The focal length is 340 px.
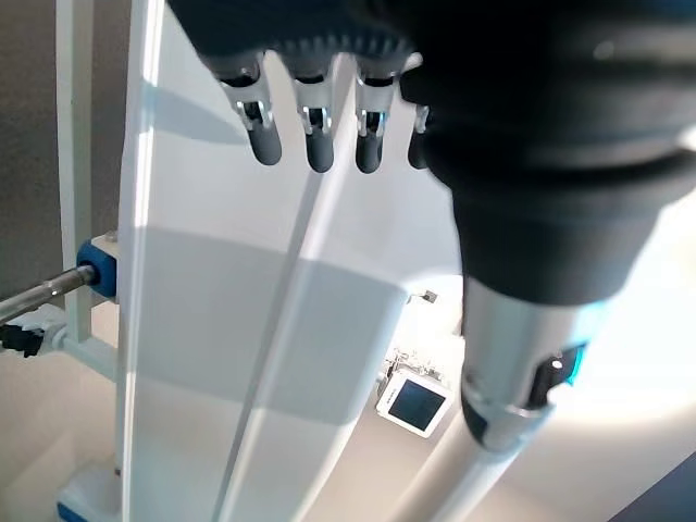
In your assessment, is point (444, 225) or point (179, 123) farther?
point (179, 123)

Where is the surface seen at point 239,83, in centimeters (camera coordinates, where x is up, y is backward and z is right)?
(6.8, -11.9, -4.0)

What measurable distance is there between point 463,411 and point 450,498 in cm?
19.8

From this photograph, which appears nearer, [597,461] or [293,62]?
[293,62]

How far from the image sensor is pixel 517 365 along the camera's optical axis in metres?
0.072

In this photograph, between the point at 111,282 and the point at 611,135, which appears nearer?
the point at 611,135

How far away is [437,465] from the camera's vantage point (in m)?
0.252

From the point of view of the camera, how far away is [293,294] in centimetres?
23.0

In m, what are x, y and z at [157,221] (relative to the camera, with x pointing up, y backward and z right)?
(0.042, -0.246, -0.143)

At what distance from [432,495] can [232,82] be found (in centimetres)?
28.6

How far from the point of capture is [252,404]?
0.898 feet

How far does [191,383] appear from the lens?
0.948 ft

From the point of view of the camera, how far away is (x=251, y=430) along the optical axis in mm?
284

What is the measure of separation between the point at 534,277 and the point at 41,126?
78.4 centimetres

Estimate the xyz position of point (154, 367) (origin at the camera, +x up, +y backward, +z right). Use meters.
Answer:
(-0.077, -0.297, -0.175)

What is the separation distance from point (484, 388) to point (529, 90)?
0.062 meters

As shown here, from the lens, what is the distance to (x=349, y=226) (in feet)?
0.669

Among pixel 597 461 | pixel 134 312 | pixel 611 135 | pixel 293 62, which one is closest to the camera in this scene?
pixel 611 135

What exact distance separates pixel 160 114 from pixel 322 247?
0.134 metres

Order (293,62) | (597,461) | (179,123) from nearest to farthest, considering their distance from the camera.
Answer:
(293,62) < (179,123) < (597,461)

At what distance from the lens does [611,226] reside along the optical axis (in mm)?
51

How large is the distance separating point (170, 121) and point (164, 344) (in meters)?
0.173

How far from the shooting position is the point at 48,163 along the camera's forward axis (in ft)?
1.935
